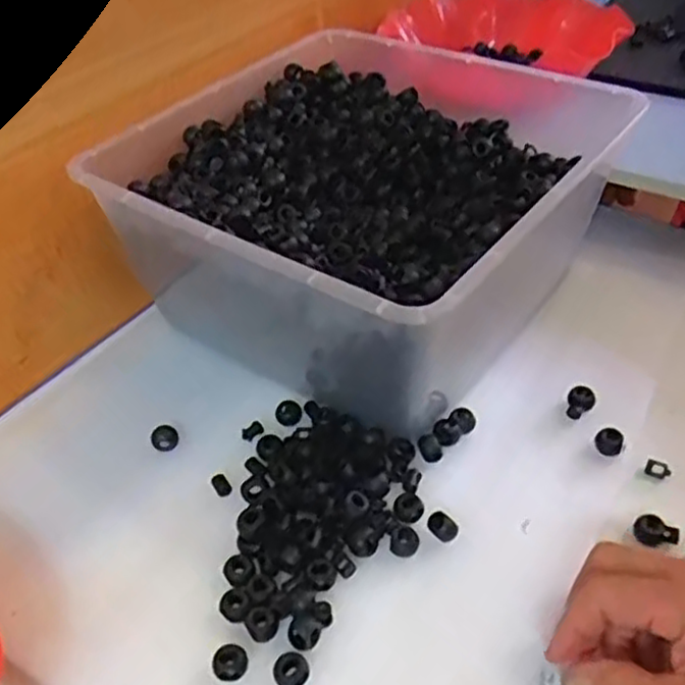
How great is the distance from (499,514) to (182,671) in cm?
19.8

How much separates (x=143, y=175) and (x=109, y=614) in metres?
0.303

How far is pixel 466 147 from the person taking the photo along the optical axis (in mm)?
578

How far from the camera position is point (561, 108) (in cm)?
57.4

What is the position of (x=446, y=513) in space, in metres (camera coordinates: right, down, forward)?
(0.062, 0.101, 0.429)

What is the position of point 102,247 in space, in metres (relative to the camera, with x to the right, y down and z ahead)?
(-0.184, -0.073, 0.559)

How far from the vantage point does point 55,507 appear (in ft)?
1.495

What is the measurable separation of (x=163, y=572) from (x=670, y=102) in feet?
2.049

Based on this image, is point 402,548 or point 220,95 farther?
point 220,95

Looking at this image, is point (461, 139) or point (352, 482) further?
point (461, 139)

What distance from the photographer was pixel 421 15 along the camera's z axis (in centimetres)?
76.7

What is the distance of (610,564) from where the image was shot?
35.9cm

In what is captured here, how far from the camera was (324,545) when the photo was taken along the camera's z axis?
41.0cm

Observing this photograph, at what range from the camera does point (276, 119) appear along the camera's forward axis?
59.4cm

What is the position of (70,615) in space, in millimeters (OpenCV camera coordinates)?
(-149, 149, 399)

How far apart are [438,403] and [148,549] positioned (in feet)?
0.672

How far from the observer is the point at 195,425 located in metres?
0.498

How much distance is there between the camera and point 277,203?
0.533 meters

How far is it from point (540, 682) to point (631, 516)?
4.76 inches

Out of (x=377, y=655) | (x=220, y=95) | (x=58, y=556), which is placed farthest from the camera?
(x=220, y=95)

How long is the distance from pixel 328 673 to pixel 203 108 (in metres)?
0.413

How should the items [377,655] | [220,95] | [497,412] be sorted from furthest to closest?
[220,95], [497,412], [377,655]

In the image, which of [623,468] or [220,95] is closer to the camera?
[623,468]
